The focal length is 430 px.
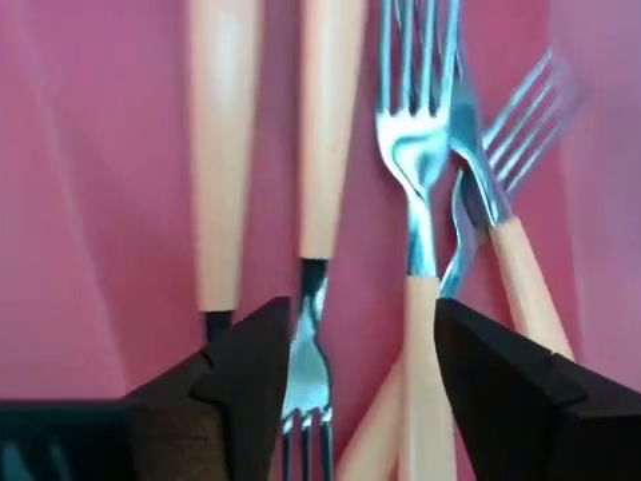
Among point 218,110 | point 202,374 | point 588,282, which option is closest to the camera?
point 202,374

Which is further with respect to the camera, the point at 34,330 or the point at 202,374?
the point at 34,330

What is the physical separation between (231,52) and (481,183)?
8.9 centimetres

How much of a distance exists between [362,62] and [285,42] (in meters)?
0.024

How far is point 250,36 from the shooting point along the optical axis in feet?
0.373

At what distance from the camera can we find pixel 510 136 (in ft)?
0.487

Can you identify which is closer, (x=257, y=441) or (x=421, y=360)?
(x=257, y=441)

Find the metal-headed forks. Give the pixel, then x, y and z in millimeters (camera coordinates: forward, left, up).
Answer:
[410, 213], at (139, -29, 9)

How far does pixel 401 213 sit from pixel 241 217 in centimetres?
5.3

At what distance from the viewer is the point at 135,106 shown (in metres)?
0.118

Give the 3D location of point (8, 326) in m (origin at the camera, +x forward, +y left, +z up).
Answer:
(0.118, 0.086, -0.024)

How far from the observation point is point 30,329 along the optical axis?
0.120 metres

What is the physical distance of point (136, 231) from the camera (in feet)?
0.393

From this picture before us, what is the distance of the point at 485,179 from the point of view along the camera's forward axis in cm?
14.6

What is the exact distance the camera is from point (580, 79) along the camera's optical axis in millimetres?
153

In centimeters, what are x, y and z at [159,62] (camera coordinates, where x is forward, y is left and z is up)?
(11.9, 4.4, 4.9)

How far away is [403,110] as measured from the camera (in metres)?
0.135
